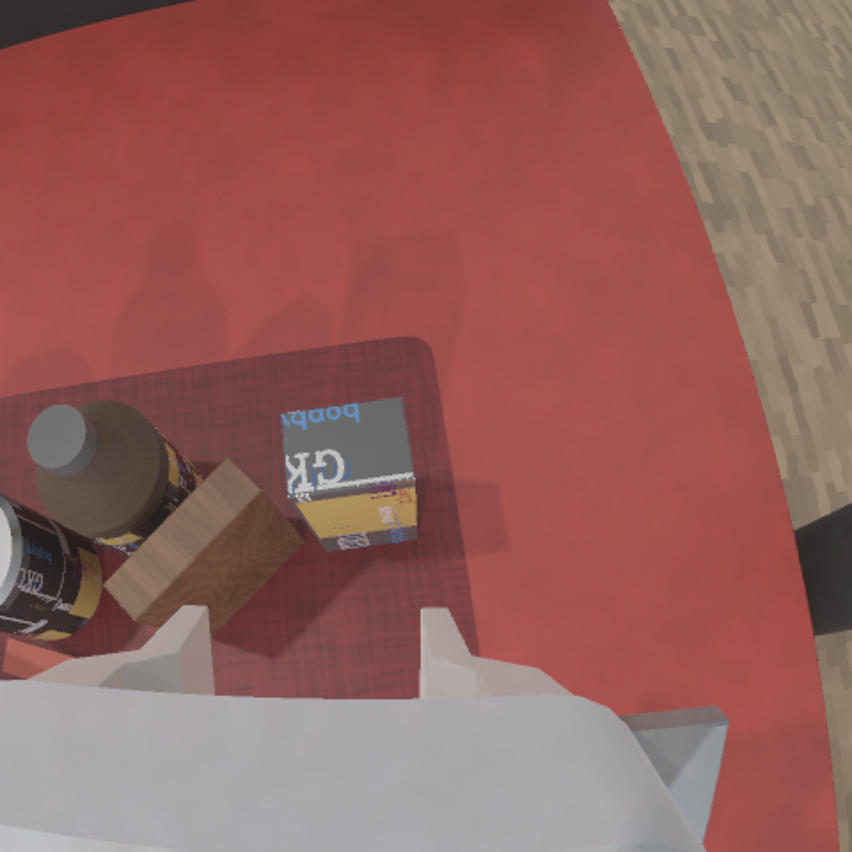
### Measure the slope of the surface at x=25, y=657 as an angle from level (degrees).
0

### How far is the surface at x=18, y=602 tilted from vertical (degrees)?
0

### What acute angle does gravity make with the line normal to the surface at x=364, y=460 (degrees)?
0

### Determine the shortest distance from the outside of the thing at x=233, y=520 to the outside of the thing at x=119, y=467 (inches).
0.8

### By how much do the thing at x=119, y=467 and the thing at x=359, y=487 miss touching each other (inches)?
2.6

